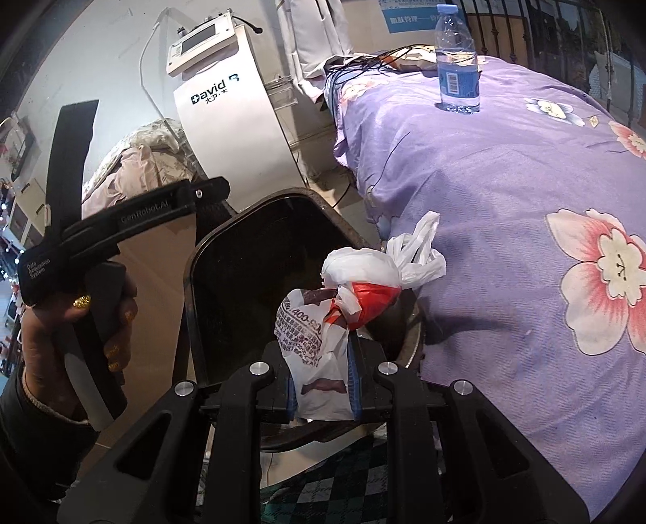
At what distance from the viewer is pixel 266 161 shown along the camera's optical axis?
2.922 feet

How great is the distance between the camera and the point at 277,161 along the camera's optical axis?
2.947 ft

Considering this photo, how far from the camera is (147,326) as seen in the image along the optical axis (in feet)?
2.371

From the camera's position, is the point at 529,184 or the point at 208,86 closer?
the point at 529,184

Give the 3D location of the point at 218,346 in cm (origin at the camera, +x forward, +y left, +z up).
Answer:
(26.9, 12.8, -10.4)

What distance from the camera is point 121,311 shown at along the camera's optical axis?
0.406 ft

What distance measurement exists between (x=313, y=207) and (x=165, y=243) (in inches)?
36.72

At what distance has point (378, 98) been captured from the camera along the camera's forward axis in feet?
1.228

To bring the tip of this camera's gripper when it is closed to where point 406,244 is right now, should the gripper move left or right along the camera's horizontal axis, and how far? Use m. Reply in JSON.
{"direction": "right", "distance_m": 0.051}

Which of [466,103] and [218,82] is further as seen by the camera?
[218,82]

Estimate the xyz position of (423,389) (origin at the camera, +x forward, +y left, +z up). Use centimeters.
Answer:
(6.5, -3.0, -4.0)

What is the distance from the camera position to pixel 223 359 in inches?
10.33

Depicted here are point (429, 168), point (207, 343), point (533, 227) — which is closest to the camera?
point (533, 227)

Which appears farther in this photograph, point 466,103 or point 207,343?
point 466,103

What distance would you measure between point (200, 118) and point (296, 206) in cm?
72.8

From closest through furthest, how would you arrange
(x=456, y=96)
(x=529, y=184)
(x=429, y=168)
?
(x=529, y=184) → (x=429, y=168) → (x=456, y=96)

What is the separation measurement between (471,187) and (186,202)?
0.209m

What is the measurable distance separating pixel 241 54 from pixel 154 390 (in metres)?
1.257

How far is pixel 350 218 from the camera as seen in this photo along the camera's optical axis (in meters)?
1.160

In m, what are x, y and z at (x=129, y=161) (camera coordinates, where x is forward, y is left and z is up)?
(0.742, 0.818, 0.416)

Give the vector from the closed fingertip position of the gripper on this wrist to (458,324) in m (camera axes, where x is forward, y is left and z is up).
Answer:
(0.023, -0.093, -0.009)

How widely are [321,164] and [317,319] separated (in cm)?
147.1

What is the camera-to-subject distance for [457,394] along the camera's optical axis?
0.061m

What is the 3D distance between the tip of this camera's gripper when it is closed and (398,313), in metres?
0.084

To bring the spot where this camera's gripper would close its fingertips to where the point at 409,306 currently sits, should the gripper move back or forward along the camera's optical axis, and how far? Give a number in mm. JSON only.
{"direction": "forward", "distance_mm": 51}

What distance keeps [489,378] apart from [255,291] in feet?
1.257

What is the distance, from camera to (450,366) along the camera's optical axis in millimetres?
145
